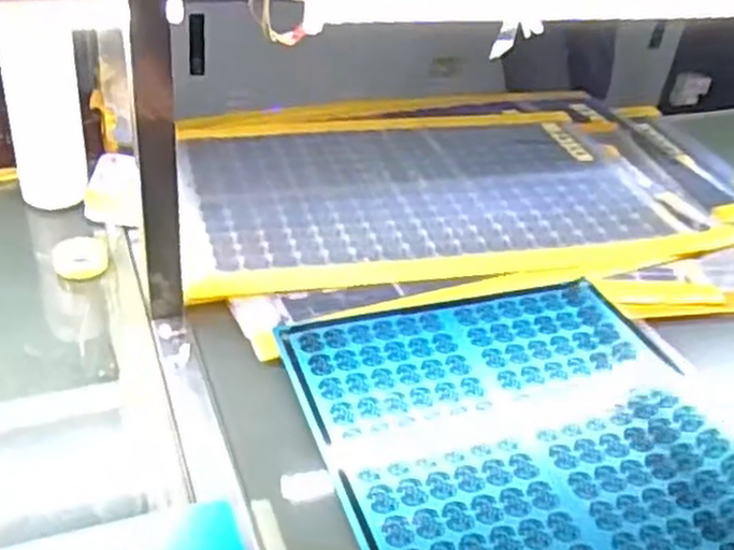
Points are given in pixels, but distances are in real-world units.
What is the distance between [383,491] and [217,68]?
1.390 m

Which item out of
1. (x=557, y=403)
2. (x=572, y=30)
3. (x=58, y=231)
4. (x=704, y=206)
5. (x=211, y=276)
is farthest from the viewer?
(x=572, y=30)

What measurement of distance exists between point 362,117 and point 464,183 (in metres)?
0.184

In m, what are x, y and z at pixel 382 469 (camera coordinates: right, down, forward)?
(0.010, 0.138, 0.579)

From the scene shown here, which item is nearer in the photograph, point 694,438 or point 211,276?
point 694,438

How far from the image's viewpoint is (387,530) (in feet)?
1.767

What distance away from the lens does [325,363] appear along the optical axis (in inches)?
25.81

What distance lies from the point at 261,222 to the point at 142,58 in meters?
0.269

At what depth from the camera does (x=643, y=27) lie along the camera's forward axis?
2.110m

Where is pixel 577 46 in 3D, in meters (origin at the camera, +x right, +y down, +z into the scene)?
(0.488, -0.530, 1.926)

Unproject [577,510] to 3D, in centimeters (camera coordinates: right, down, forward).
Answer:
(14.4, 16.2, 56.9)

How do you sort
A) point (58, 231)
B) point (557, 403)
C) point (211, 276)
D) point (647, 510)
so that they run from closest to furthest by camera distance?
1. point (647, 510)
2. point (557, 403)
3. point (211, 276)
4. point (58, 231)

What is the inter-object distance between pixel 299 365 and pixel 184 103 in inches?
49.86

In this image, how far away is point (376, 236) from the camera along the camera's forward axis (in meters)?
0.801

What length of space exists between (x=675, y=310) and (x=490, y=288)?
171 mm

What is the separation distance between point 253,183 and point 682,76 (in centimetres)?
164.5

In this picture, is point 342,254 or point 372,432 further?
point 342,254

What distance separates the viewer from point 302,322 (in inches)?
27.24

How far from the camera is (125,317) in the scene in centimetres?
68.7

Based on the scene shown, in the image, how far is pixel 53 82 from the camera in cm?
76.1

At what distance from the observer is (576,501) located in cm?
57.6

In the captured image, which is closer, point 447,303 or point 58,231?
point 447,303

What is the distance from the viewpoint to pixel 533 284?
0.763m
